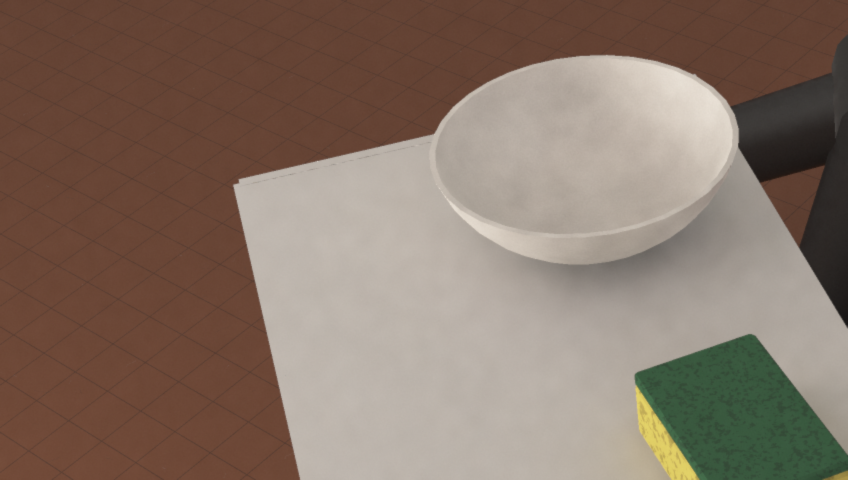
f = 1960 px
the spot at pixel (324,231) vs the spot at pixel (352,149) nearer	the spot at pixel (324,231)
the bowl seen at (585,156) distance to camera	1.04 m
the spot at pixel (313,43)/the spot at pixel (434,291) farther from lens	the spot at pixel (313,43)
depth at the spot at pixel (286,150)	2.18 m
the spot at pixel (324,231) to the bowl seen at (585,156) straight line	0.14 m
the spot at pixel (754,103) distance from viewpoint	1.54 m
distance camera to the spot at pixel (101,301)	2.01 m
